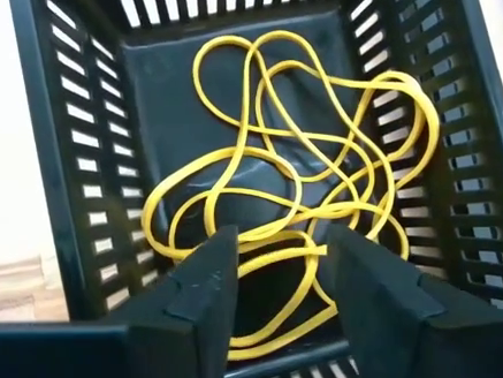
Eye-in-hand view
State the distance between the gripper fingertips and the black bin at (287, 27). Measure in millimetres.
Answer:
86
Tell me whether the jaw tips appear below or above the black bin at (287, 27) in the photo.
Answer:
below
